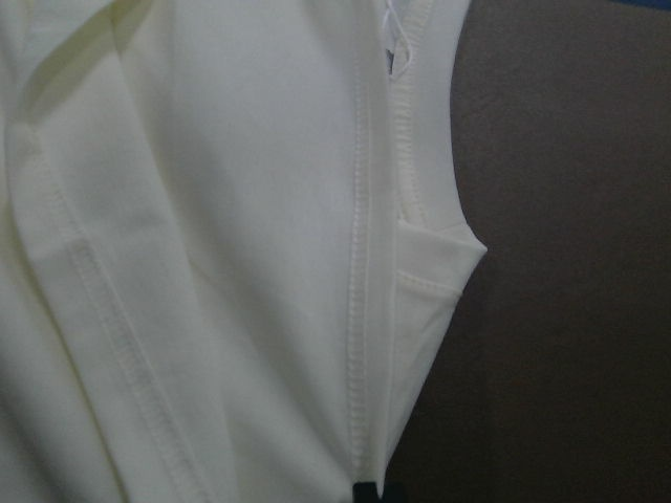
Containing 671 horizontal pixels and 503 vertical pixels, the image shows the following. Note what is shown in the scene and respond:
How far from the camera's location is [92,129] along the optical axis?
208mm

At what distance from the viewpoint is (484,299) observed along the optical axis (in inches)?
7.79

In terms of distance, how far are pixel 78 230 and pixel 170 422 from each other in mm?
85

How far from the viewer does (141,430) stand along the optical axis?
176 millimetres

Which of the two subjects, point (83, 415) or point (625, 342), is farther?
point (625, 342)

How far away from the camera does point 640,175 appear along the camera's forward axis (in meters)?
0.218

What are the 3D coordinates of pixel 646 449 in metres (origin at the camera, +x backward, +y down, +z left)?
(-0.188, 0.078, -0.121)

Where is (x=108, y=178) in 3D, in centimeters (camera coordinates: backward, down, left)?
(-20.2, -3.0, 9.5)

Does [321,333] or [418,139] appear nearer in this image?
[321,333]

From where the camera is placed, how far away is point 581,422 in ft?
0.619

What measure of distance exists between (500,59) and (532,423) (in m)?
0.162

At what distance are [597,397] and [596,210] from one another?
80 mm

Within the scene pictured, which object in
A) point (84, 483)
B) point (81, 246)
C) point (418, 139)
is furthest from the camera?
point (418, 139)

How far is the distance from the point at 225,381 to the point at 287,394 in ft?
0.079

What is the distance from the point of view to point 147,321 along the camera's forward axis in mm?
187

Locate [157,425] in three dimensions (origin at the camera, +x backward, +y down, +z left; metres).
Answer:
(-0.176, 0.064, 0.065)

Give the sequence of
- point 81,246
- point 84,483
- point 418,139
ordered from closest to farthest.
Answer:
point 84,483
point 81,246
point 418,139

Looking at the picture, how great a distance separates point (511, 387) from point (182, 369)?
4.98 inches

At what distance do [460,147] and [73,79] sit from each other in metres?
0.173

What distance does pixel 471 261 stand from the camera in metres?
0.200

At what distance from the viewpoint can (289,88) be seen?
217 millimetres

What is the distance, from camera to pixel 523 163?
21.5 cm
